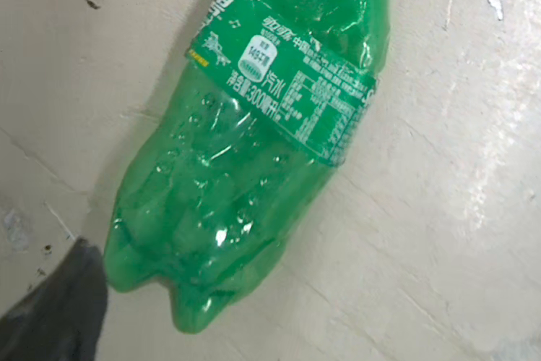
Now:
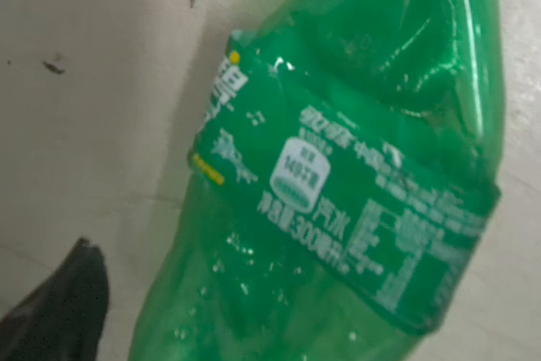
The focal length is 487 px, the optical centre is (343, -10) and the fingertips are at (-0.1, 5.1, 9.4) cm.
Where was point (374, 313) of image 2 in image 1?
[292, 146]
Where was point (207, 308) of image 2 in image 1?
[181, 151]
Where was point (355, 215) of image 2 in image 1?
[289, 81]
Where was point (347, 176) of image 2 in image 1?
[286, 58]
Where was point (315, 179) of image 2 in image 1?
[266, 60]
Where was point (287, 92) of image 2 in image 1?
[257, 8]
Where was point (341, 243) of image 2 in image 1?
[277, 101]
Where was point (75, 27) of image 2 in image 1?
out of view
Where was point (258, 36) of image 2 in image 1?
out of view
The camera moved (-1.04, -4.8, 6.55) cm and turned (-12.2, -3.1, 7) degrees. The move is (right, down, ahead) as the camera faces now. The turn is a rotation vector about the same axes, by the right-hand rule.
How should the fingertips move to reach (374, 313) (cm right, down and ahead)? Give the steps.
Match in image 1: (292, 146)
Lens distortion: small
Corrected for the turn = (292, 146) rotated by (12.2, 3.1, -7) degrees = (332, 40)
Disparity in y = 40 − 313 = -273 px
Pixels from centre = 40 − (-10) = 50 px
Depth = (focal length × move down − pixels from centre × move ahead) ÷ disparity = (487 × (-4.8) − 50 × 6.55) ÷ (-273) = (-2337.6 − 327.5) ÷ (-273) = -2665.1 ÷ (-273) = 9.8 cm
Right of the camera ≈ 0.6 cm
Down from the camera ≈ 6.1 cm
Offset = (right, down, depth) − fingertips = (0.6, 6.1, 9.8) − (-0.1, 5.1, 9.4) = (0.7, 1.0, 0.4) cm
Would closing now pinch that exact spot? maybe
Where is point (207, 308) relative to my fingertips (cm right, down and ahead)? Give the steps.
Match in image 1: (181, 151)
Lens distortion: small
Corrected for the turn = (181, 151) rotated by (12.2, 3.1, -7) degrees = (230, 56)
Disparity in y = 56 − 308 = -252 px
Pixels from centre = 56 − (-10) = 66 px
Depth = (focal length × move down − pixels from centre × move ahead) ÷ disparity = (487 × (-4.8) − 66 × 6.55) ÷ (-252) = (-2337.6 − 432.3) ÷ (-252) = -2769.9 ÷ (-252) = 11.0 cm
Right of the camera ≈ -3.0 cm
Down from the camera ≈ 6.7 cm
Offset = (right, down, depth) − fingertips = (-3.0, 6.7, 11.0) − (-0.1, 5.1, 9.4) = (-2.9, 1.6, 1.6) cm
Would closing now pinch that exact spot? no
